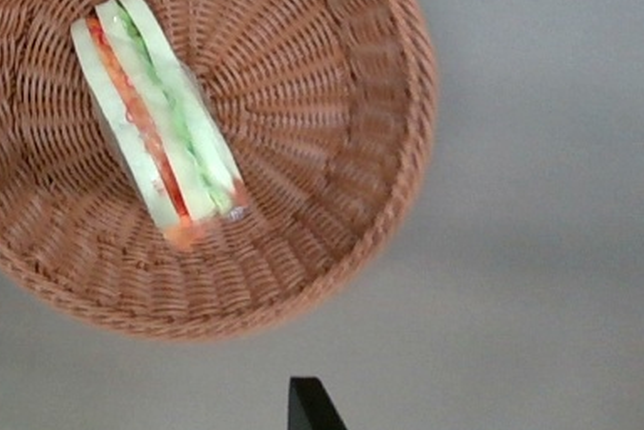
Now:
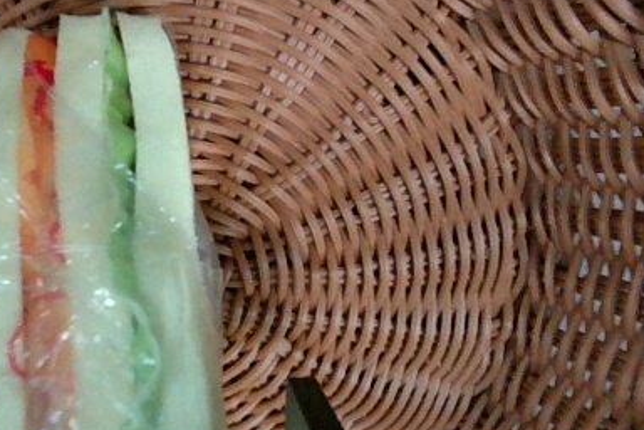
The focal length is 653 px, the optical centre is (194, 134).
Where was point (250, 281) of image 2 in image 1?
[220, 100]
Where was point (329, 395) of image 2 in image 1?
[276, 137]
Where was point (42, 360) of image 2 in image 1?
[138, 125]
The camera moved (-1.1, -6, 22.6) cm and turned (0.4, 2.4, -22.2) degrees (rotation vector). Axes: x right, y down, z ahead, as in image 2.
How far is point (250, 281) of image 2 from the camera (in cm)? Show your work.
Same point in image 1: (220, 100)
Lens distortion: small
Corrected for the turn = (220, 100) rotated by (-0.4, -2.4, 22.2) degrees = (203, 112)
Shift in y = 112 - 281 = -169 px
Pixels from centre = 112 - 134 = -22 px
Depth = (focal length · move down - pixels from centre · move ahead) / shift = (653 · (-6) - (-22) · 22.6) / (-169) = (-3918 - (-497.2)) / (-169) = -3420.8 / (-169) = 20.2 cm
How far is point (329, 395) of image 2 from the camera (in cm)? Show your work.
Same point in image 1: (276, 137)
Lens distortion: small
Corrected for the turn = (276, 137) rotated by (-0.4, -2.4, 22.2) degrees = (241, 167)
Shift in y = 167 - 395 = -228 px
Pixels from centre = 167 - 134 = 33 px
Depth = (focal length · move down - pixels from centre · move ahead) / shift = (653 · (-6) - 33 · 22.6) / (-228) = (-3918 - 745.8) / (-228) = -4663.8 / (-228) = 20.5 cm
